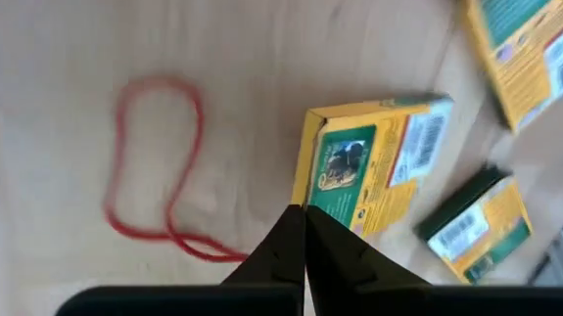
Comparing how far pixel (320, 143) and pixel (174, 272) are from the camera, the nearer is pixel (320, 143).
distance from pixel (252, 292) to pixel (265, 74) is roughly 115 millimetres
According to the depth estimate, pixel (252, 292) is 35 millimetres from the camera.
